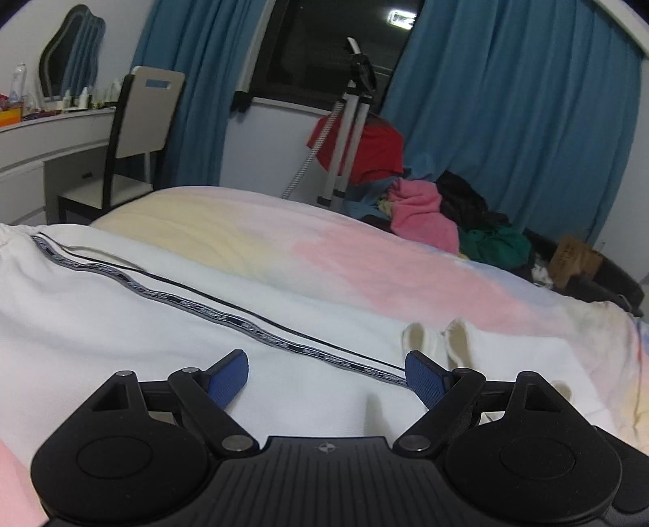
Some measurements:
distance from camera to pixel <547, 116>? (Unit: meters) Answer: approx. 1.188 m
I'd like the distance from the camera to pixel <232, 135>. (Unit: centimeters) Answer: approx. 153.3 cm
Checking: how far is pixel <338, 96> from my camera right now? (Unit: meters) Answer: approx. 1.411 m
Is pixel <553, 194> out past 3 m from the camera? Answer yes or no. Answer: no
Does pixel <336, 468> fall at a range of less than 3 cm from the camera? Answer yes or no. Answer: no
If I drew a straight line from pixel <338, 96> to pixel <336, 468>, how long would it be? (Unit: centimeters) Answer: approx. 171.7 cm
